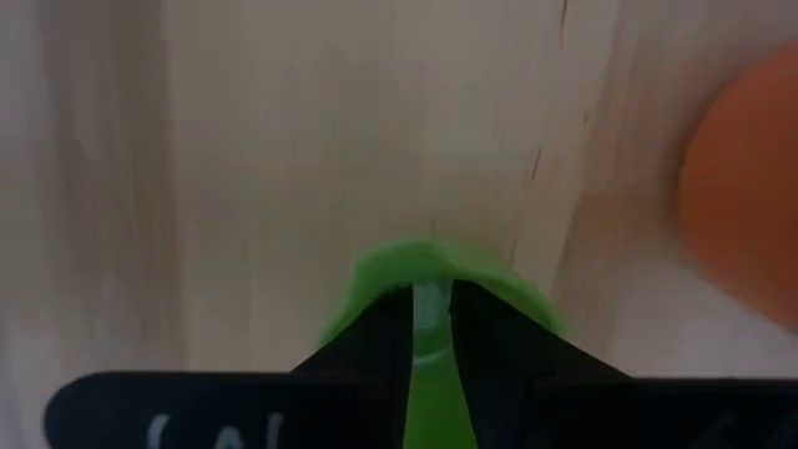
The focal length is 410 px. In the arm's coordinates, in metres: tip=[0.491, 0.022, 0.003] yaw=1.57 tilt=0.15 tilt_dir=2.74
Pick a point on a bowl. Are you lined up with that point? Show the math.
Bowl: at (430, 267)
Spot straight below the gripper: (437, 296)
Gap right in the picture ≈ -0.002 m
Gap up in the picture ≈ 0.009 m
Picture right, in the arm's axes = (cos(yaw), sin(yaw)) = (cos(1.57), sin(1.57)) = (0.001, 1.000)
Picture up, in the arm's axes = (-sin(yaw), cos(yaw)) = (-1.000, 0.001)
Move = gap right · picture right + gap up · picture up = -0.002 · (0.001, 1.000) + 0.009 · (-1.000, 0.001) = (-0.009, -0.002) m
Goal = tip + move = (0.491, 0.022) + (-0.009, -0.002) = (0.482, 0.020) m
Length of the move = √((-0.009)² + (-0.002)²) = 0.009 m
Lined up (within 0.02 m)? 0.009 < 0.02, so yes
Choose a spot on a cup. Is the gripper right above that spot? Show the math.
Cup: at (430, 363)
Spot straight below the gripper: (437, 296)
Gap right in the picture ≈ -0.002 m
Gap up in the picture ≈ -0.021 m
Picture right, in the arm's axes = (cos(yaw), sin(yaw)) = (cos(1.57), sin(1.57)) = (0.001, 1.000)
Picture up, in the arm's axes = (-sin(yaw), cos(yaw)) = (-1.000, 0.001)
Move = gap right · picture right + gap up · picture up = -0.002 · (0.001, 1.000) + (-0.021) · (-1.000, 0.001) = (0.021, -0.002) m
Goal = tip + move = (0.491, 0.022) + (0.021, -0.002) = (0.512, 0.020) m
Length of the move = √(0.021² + (-0.002)²) = 0.021 m
Lined up (within 0.02 m)? 0.021 ≥ 0.02, so no
